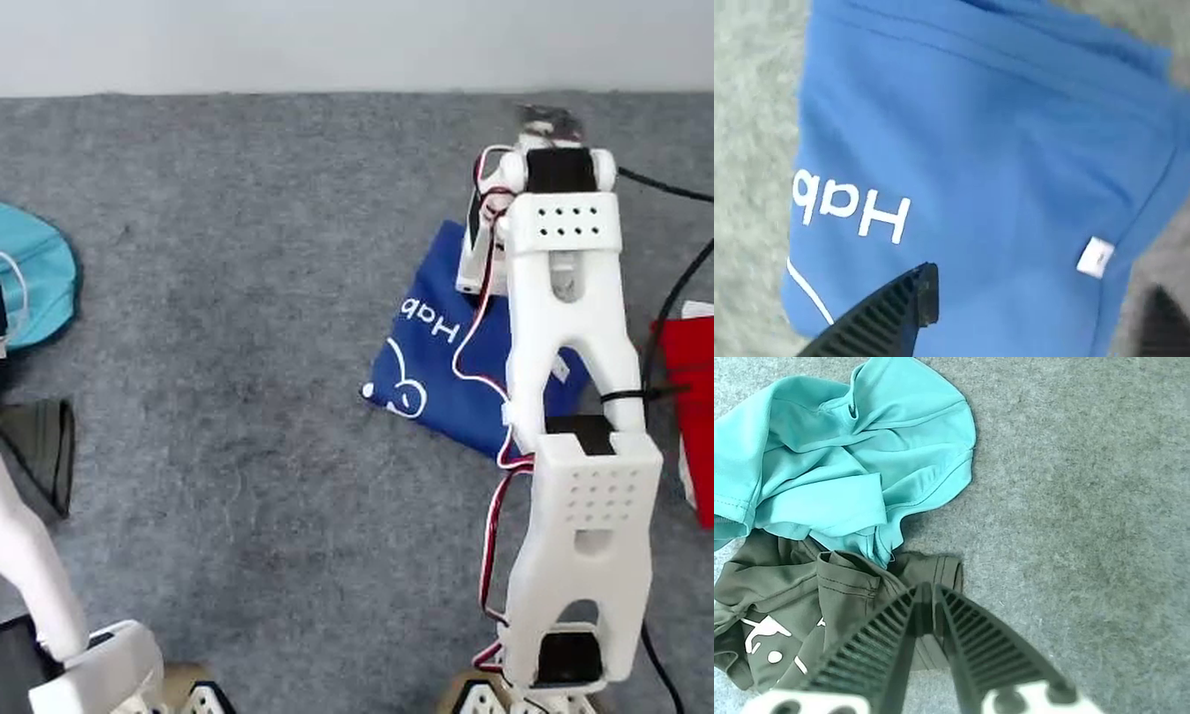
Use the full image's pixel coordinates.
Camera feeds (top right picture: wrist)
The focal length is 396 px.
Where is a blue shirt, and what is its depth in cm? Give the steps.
Location: (985, 176)
Opposite edges: (799, 138), (1165, 226)
Apparent span = √((1165 - 799)² + (226 - 138)²) = 376 px
Physical span ≈ 17.1 cm
Depth = focal length × physical span / apparent span = 396 × 17.1 / 376 = 18.0 cm
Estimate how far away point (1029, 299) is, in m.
0.197
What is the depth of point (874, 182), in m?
0.183
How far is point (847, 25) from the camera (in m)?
0.162
